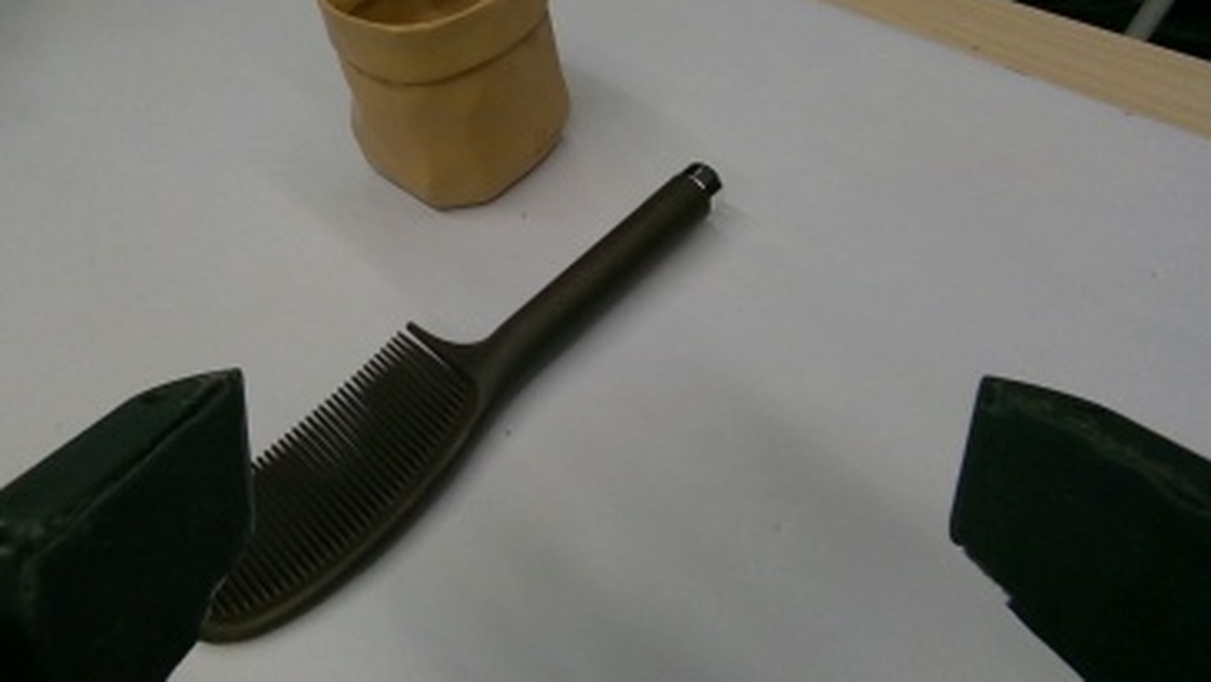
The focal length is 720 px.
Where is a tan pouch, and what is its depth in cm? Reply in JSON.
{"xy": [445, 38], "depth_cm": 22.1}
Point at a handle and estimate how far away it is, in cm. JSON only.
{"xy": [590, 283], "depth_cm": 23.5}
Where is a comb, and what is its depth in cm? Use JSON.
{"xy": [345, 478], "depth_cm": 20.9}
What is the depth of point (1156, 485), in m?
0.064
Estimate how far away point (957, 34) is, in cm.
35.7
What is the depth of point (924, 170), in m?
0.274
